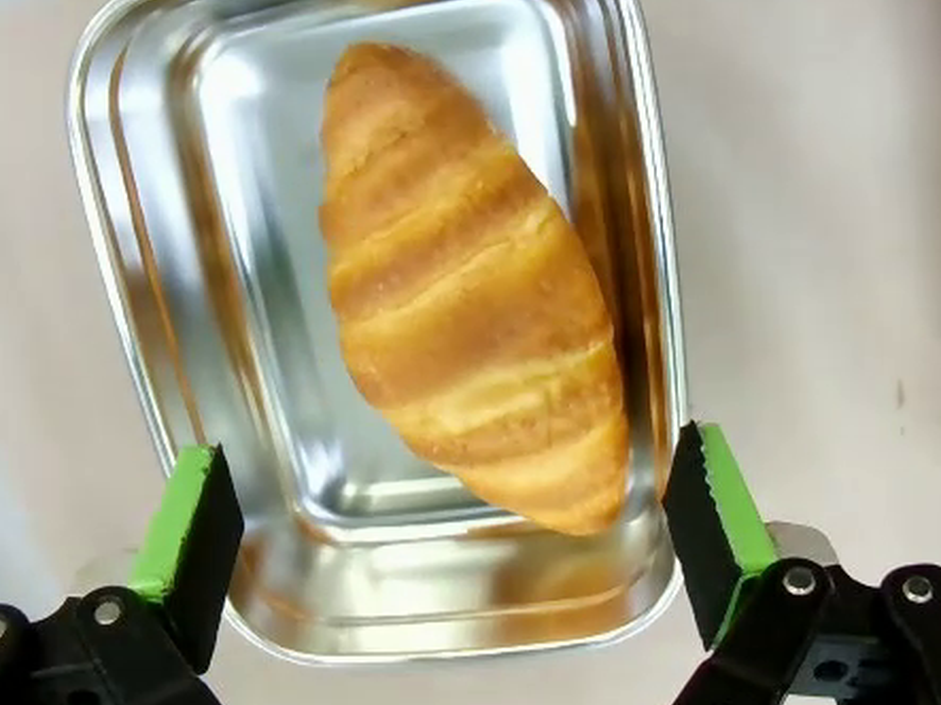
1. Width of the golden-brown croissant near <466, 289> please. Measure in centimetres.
Approx. 6.2 centimetres.
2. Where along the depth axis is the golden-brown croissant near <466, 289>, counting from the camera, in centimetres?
Approx. 17.4 centimetres.
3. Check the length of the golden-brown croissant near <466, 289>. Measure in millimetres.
Approx. 122 millimetres.
